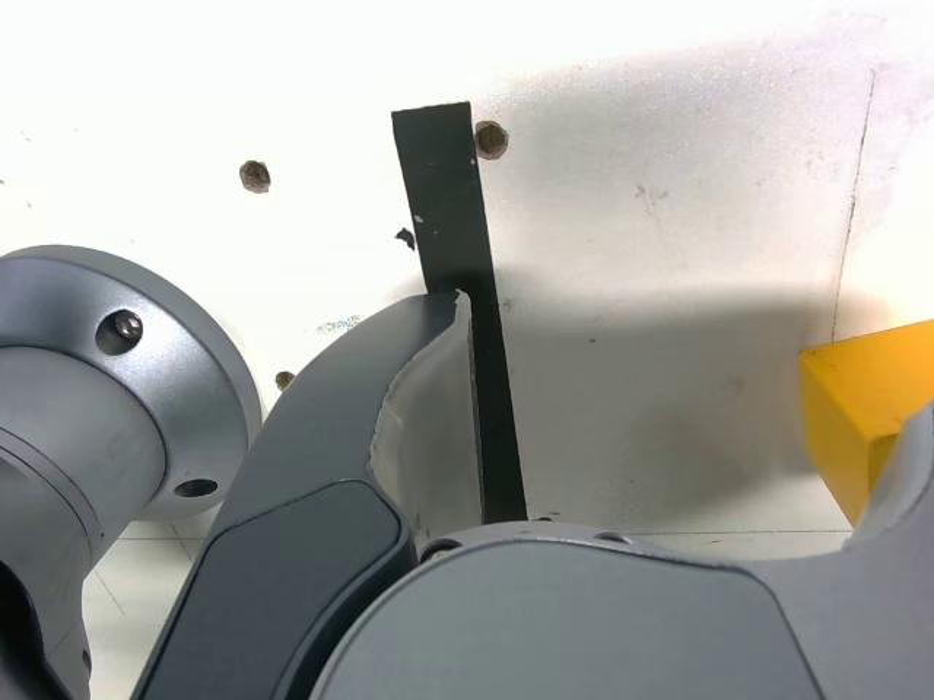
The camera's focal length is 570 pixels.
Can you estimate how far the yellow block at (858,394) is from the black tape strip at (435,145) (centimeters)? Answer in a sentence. The yellow block at (858,394) lies at a distance from the black tape strip at (435,145) of about 12.3 cm.
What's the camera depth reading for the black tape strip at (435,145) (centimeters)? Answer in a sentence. Along the camera's viewing axis, the black tape strip at (435,145) is 14.5 cm out.
